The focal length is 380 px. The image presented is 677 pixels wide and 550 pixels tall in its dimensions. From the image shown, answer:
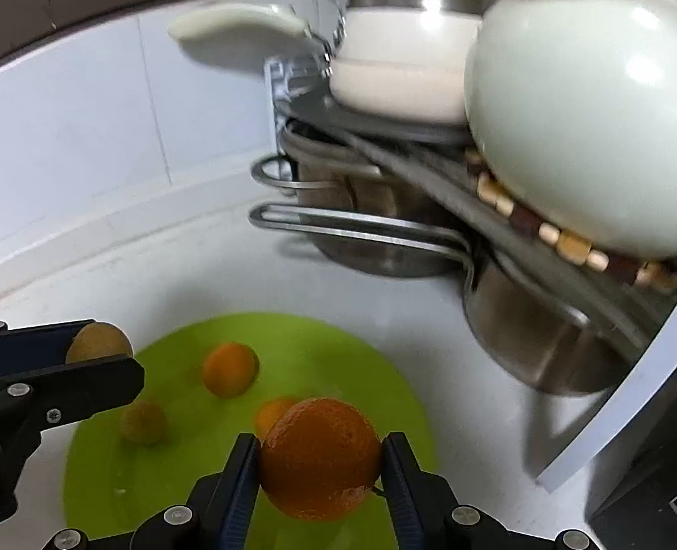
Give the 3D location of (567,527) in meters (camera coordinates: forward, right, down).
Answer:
(0.161, 0.141, 0.142)

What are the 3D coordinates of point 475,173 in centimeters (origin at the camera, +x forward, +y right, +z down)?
(20.3, 7.7, -5.9)

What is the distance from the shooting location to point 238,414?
224 mm

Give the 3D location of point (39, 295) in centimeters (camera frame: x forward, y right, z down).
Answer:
(33.0, -32.7, 0.8)

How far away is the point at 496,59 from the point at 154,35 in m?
0.33

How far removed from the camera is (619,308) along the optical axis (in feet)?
0.41

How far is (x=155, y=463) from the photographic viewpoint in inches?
7.60

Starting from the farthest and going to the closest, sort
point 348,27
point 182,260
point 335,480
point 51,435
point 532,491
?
point 182,260, point 348,27, point 51,435, point 532,491, point 335,480

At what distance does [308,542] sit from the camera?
0.529ft

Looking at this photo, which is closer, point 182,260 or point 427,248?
point 427,248

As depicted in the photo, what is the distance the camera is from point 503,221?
0.17 metres

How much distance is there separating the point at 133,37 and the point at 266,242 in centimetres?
26.4

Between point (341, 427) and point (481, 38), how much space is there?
17.9cm

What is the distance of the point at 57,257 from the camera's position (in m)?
0.35

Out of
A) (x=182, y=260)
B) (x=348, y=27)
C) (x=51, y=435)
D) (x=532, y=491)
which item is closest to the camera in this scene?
(x=532, y=491)

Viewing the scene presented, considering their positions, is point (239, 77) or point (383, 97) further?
point (239, 77)

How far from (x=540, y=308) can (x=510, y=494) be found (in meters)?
0.11

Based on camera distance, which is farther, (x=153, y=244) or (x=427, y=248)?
(x=153, y=244)

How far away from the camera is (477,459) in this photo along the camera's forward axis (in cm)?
20.4

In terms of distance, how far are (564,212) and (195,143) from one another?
14.68 inches

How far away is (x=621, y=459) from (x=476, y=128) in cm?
23.5

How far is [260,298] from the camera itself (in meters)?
0.32

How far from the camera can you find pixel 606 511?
148 millimetres
